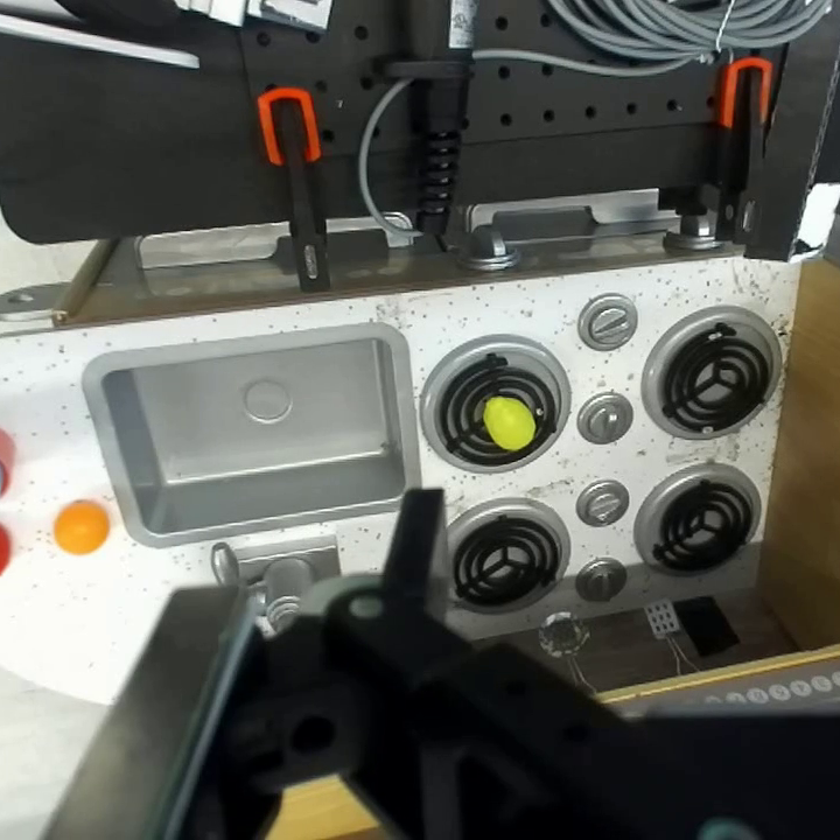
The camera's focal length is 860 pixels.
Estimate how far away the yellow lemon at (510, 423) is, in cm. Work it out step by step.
Actual size ≈ 4.8 cm
Edge pixels: (497, 397), (522, 447)
Apparent size = √((522 - 497)² + (447 - 397)²) = 56 px
Distance from the camera = focal length × actual size / apparent size = 860 × 4.8 / 56 = 73.7 cm
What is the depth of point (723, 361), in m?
0.77
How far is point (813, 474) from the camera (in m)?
0.80
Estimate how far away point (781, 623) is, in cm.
89.8
